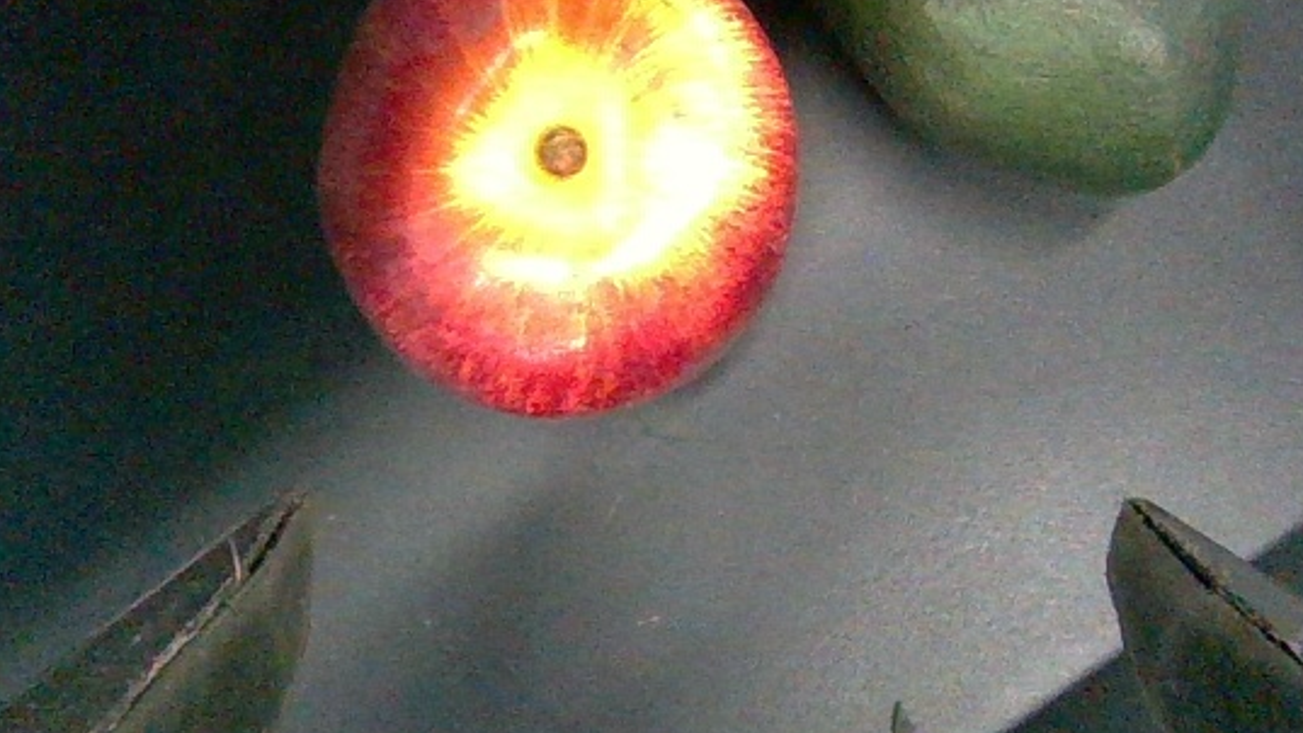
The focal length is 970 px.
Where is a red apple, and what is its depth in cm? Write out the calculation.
Location: (559, 166)
Edges: (319, 167), (794, 167)
Size in pixels = 794 − 319 = 475 px
Real size ≈ 6.9 cm
Depth = focal length × real size / size in pixels = 970 × 6.9 / 475 = 14.1 cm
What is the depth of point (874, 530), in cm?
20.2
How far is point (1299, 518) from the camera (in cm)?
20.0
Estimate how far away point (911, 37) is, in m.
0.154
